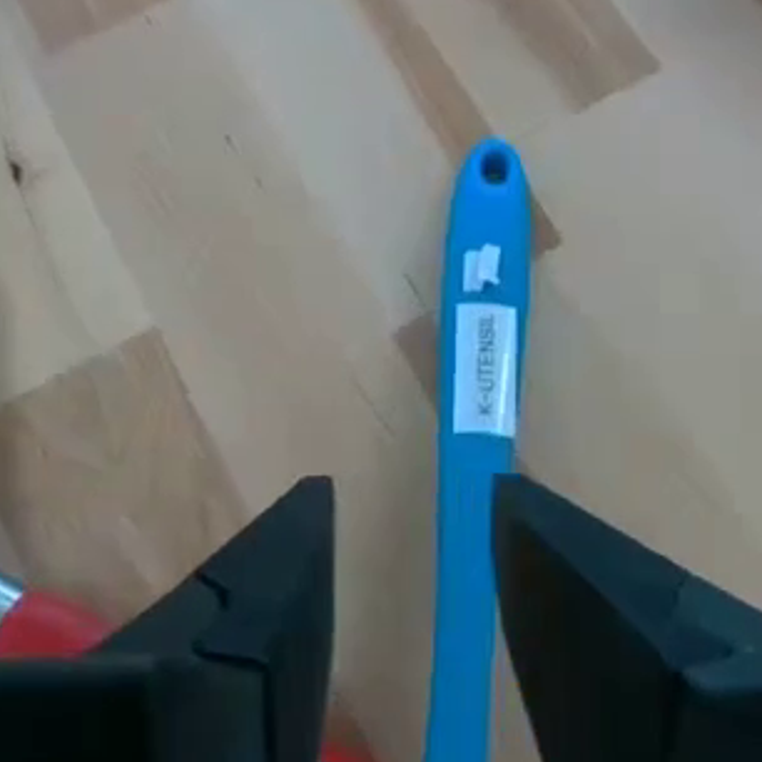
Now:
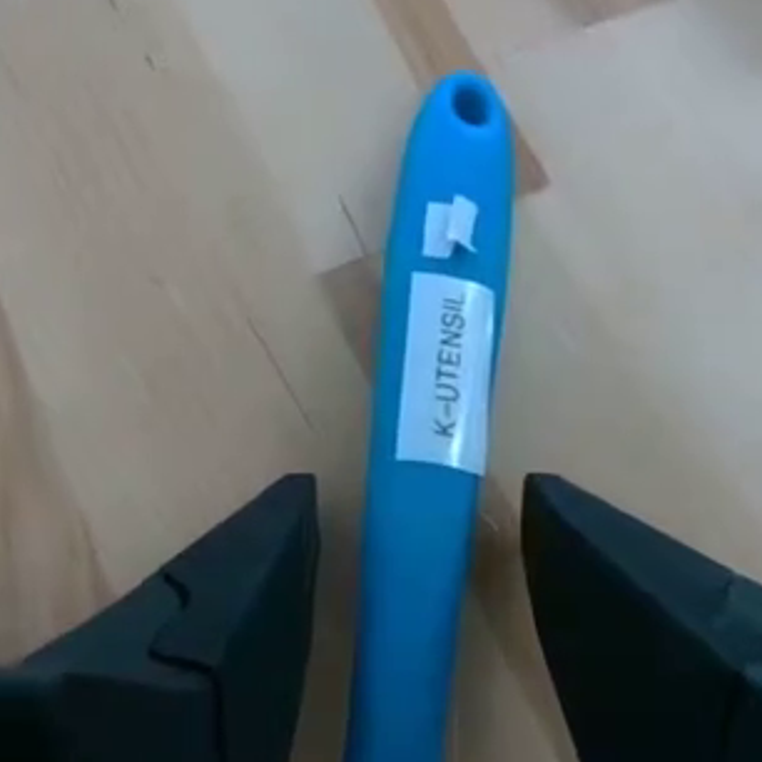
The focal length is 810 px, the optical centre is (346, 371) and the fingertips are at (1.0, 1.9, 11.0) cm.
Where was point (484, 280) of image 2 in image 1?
[507, 301]
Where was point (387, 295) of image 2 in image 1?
[442, 331]
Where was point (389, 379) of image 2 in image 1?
[446, 385]
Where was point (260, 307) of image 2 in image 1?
[356, 363]
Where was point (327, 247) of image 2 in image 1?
[399, 312]
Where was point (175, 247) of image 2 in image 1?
[293, 324]
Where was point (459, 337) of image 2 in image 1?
[492, 344]
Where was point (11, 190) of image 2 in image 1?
[176, 295]
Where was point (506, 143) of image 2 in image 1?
[522, 194]
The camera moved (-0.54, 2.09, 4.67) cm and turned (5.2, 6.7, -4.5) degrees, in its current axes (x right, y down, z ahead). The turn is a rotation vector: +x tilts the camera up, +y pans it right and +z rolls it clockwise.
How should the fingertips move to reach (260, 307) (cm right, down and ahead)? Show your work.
Match in image 1: (356, 363)
Lens distortion: small
With the camera's turn undone = (356, 363) rotated by (-5.2, -6.7, 4.5) degrees = (259, 434)
Disparity in y = 434 - 307 = 127 px
Pixels from centre = 434 - 371 = 63 px
Depth = (focal length × move down - pixels from centre × move ahead) / disparity = (810 × 2.09 - 63 × 4.67) / 127 = (1692.9 - 294.21) / 127 = 1398.69 / 127 = 11.0 cm
Right of the camera = (x - centre x) × depth / focal length = (260 - 346) × 11.0 / 810 = -1.2 cm
Down from the camera = (y - centre y) × depth / focal length = (307 - 371) × 11.0 / 810 = -0.9 cm
Offset = (right, down, depth) - fingertips = (-1.2, -0.9, 11.0) - (1.0, 1.9, 11.0) = (-2.2, -2.8, 0.0) cm
Between the fingers? no
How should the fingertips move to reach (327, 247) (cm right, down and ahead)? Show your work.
Match in image 1: (399, 312)
Lens distortion: small
With the camera's turn undone = (399, 312) rotated by (-5.2, -6.7, 4.5) degrees = (306, 386)
Disparity in y = 386 - 247 = 139 px
Pixels from centre = 386 - 371 = 15 px
Depth = (focal length × move down - pixels from centre × move ahead) / disparity = (810 × 2.09 - 15 × 4.67) / 139 = (1692.9 - 70.05) / 139 = 1622.85 / 139 = 11.7 cm
Right of the camera = (x - centre x) × depth / focal length = (327 - 346) × 11.7 / 810 = -0.3 cm
Down from the camera = (y - centre y) × depth / focal length = (247 - 371) × 11.7 / 810 = -1.8 cm
Offset = (right, down, depth) - fingertips = (-0.3, -1.8, 11.7) - (1.0, 1.9, 11.0) = (-1.3, -3.7, 0.7) cm
Between the fingers? no
